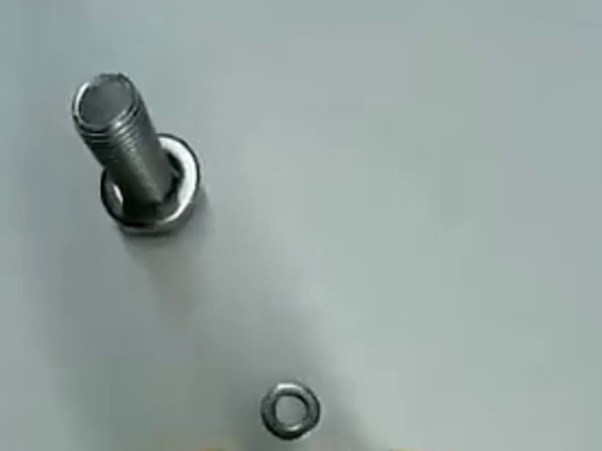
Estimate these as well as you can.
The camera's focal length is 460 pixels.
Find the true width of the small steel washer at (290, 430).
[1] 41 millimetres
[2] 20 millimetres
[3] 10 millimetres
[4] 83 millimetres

2

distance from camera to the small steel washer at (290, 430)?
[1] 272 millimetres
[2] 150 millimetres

2

